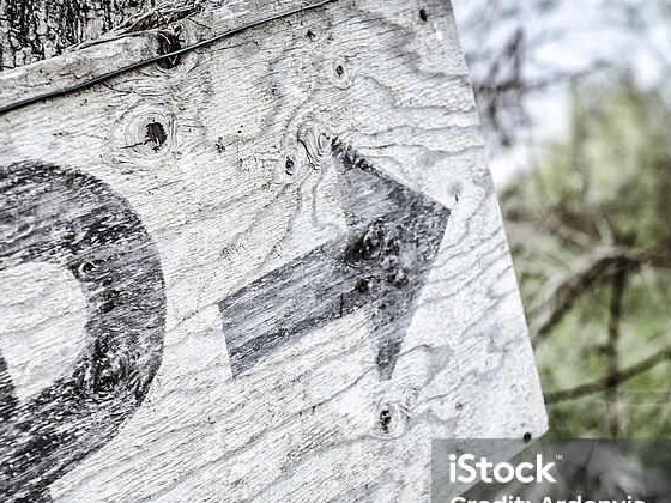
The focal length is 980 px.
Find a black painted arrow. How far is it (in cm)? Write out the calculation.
Position in the image: (344, 270)
Edges: (230, 365), (434, 201)
Span in the image = sqrt((434 - 230)^2 + (365 - 201)^2) = 262 px
Actual span: about 20.6 cm
Depth = focal length * actual span / span in the image = 980 * 20.6 / 262 = 77.1 cm
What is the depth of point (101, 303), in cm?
65.9
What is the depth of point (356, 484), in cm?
76.0
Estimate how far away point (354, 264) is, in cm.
77.2
